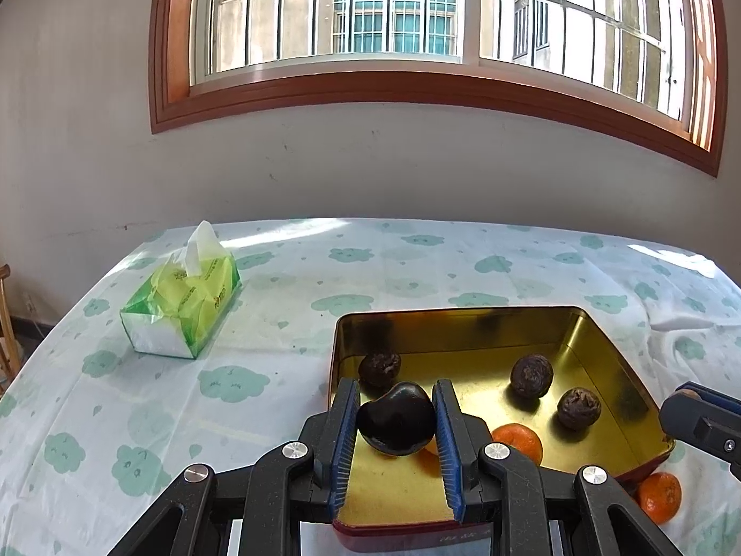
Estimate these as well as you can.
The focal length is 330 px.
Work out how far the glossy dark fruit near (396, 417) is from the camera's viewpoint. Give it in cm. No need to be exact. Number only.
11
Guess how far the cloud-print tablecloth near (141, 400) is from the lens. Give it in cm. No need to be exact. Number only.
23
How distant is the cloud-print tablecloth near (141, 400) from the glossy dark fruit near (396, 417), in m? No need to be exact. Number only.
0.27
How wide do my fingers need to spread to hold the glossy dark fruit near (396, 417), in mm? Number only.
27
